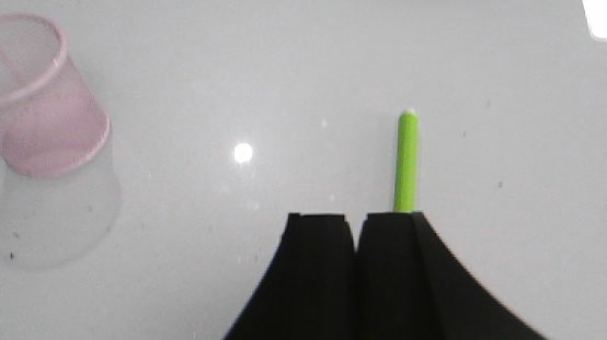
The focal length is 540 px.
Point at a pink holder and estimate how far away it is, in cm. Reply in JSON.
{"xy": [55, 125], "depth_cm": 38.4}
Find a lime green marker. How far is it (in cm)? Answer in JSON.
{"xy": [408, 128], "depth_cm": 43.6}
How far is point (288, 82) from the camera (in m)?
0.48
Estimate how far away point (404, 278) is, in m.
0.09
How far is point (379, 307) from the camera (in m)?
0.09
